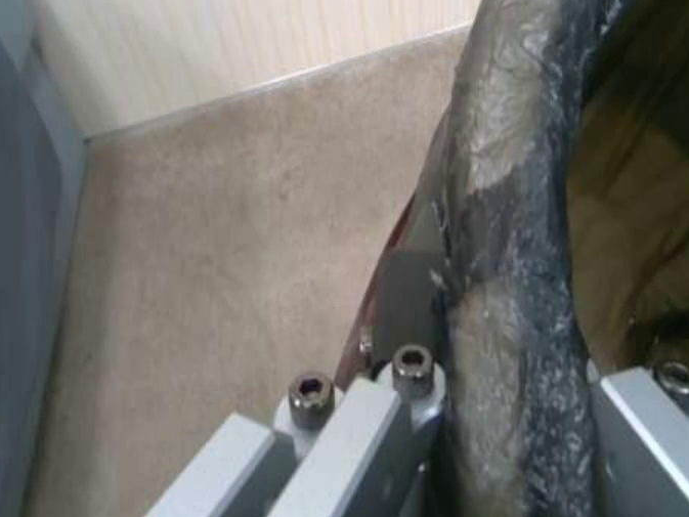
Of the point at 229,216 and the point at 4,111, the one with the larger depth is the point at 229,216.
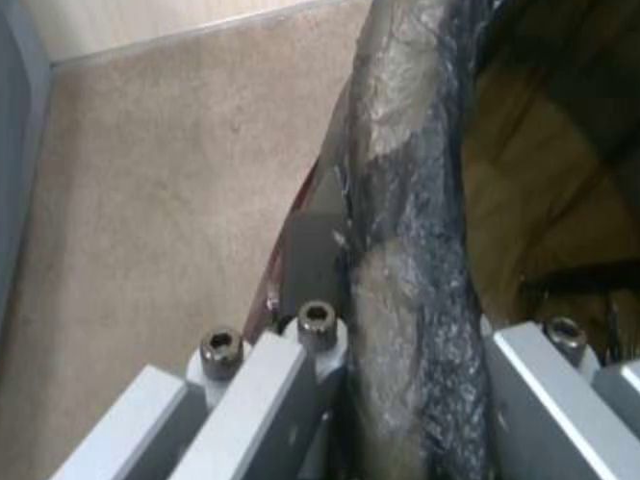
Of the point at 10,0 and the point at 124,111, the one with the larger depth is the point at 124,111.
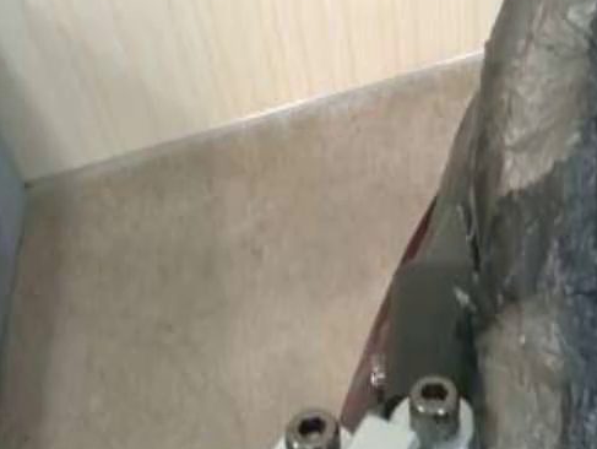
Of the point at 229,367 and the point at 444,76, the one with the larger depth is the point at 444,76.
